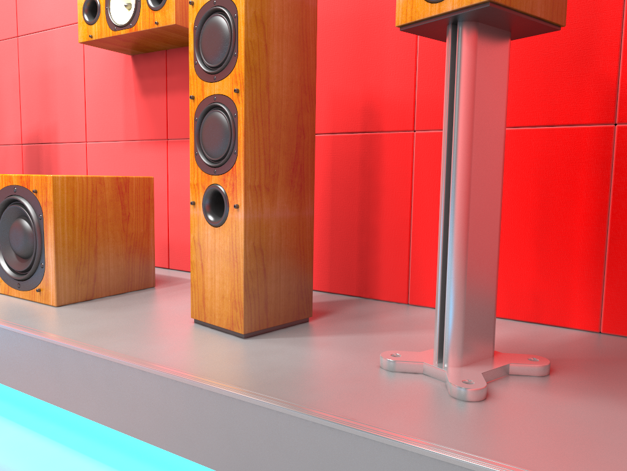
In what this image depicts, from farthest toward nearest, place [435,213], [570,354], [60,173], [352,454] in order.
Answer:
[60,173] → [435,213] → [570,354] → [352,454]

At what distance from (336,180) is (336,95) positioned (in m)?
0.26

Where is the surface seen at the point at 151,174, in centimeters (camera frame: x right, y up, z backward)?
(-64, 24, -213)

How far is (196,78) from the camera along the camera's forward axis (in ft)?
4.19

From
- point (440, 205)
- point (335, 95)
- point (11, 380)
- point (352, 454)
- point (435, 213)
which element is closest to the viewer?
point (352, 454)

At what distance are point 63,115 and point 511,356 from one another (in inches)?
84.7

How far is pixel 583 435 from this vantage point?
2.59 ft

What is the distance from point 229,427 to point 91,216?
890 mm

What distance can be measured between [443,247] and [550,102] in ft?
1.97

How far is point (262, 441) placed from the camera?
0.89 meters

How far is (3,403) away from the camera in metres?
1.46

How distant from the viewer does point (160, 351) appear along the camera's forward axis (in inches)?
44.6

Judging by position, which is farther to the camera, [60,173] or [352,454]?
[60,173]

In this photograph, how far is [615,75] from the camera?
4.14 ft

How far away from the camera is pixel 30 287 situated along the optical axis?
1549mm

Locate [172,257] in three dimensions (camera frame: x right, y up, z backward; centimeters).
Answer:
(-55, -8, -211)

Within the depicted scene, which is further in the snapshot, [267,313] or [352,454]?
[267,313]

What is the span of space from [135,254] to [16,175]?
15.7 inches

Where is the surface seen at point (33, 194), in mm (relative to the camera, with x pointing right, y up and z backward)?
(-773, 114, -1502)

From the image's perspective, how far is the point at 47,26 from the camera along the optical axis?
2422 millimetres

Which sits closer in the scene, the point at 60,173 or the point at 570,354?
the point at 570,354

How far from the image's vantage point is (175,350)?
44.9 inches

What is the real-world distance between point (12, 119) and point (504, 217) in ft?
7.74
